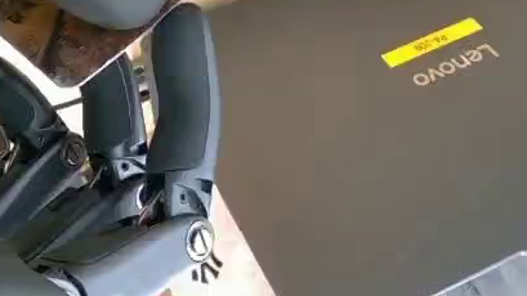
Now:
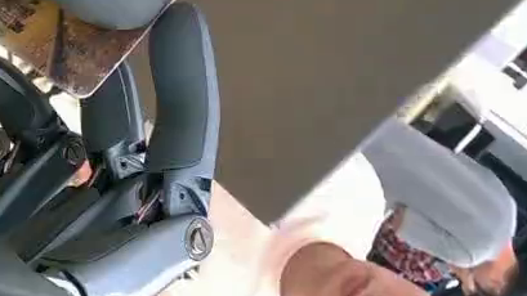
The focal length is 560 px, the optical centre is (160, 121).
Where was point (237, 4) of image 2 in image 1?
[342, 89]
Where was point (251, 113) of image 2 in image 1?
[325, 222]
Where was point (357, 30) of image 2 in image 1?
[463, 163]
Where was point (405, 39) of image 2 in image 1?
[513, 192]
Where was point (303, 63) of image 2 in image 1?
[394, 183]
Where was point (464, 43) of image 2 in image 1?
out of view
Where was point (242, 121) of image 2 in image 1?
[313, 228]
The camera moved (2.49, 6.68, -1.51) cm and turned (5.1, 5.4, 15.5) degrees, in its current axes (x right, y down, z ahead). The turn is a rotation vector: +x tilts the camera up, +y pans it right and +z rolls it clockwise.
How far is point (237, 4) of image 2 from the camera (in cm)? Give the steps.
Same point in image 1: (342, 89)
Lens distortion: small
Corrected for the turn = (342, 89) rotated by (-5.1, -5.4, -15.5) degrees = (277, 99)
Parallax in y = 99 − 4 = 95 px
Pixels from centre = 99 − 121 = -22 px
Depth = (focal length × move down − pixels from centre × move ahead) ÷ parallax = (560 × 6.68 − (-22) × (-1.51)) ÷ 95 = (3740.8 − 33.22) ÷ 95 = 3707.58 ÷ 95 = 39.0 cm
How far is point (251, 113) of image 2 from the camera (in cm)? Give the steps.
Same point in image 1: (325, 222)
Lens distortion: small
Corrected for the turn = (325, 222) rotated by (-5.1, -5.4, -15.5) degrees = (299, 230)
Parallax in y = 230 − 113 = 117 px
Pixels from centre = 230 − 121 = 109 px
Depth = (focal length × move down − pixels from centre × move ahead) ÷ parallax = (560 × 6.68 − 109 × (-1.51)) ÷ 117 = (3740.8 − (-164.59)) ÷ 117 = 3905.39 ÷ 117 = 33.4 cm
